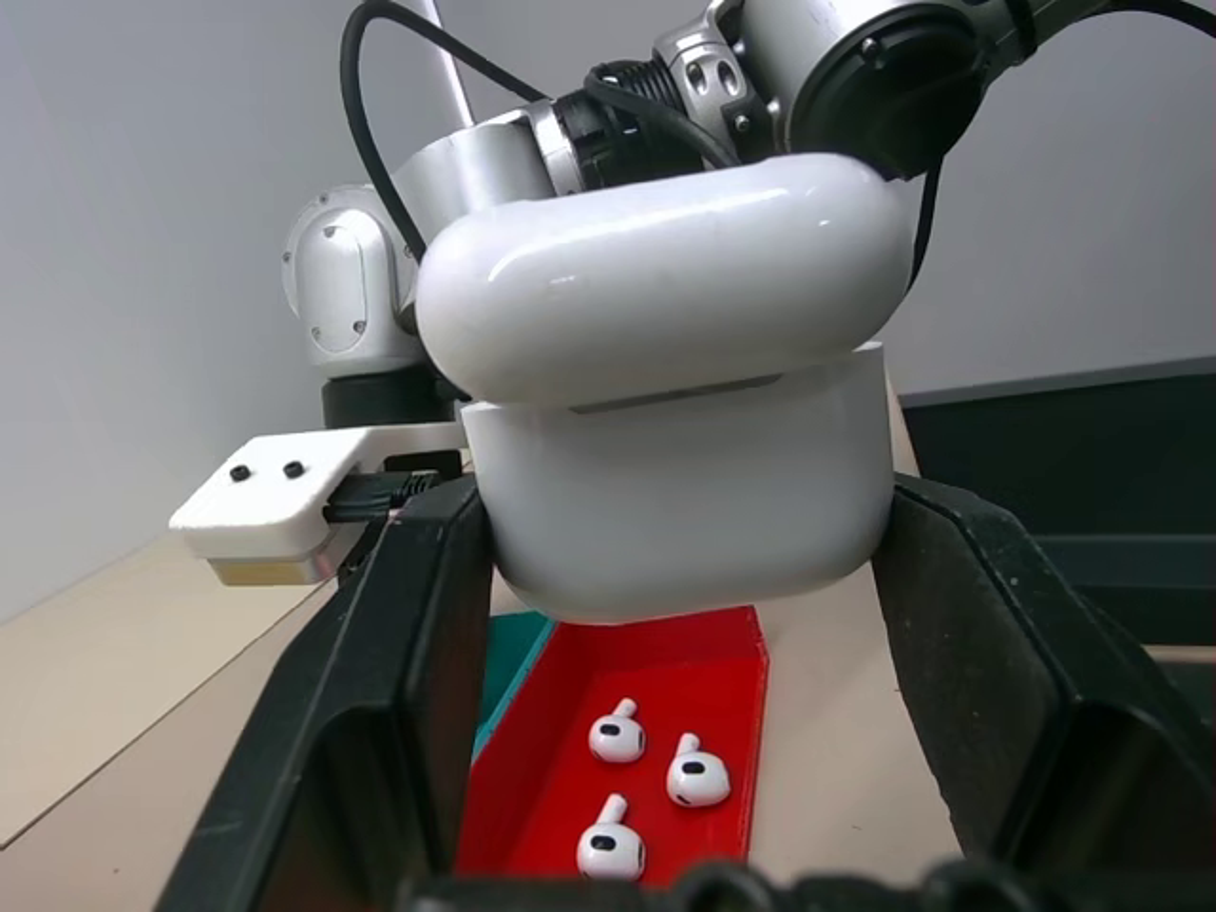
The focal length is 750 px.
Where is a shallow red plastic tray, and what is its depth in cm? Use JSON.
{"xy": [551, 797], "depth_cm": 23.9}
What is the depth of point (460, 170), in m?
0.253
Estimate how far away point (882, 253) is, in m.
0.070
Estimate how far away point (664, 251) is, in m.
0.070
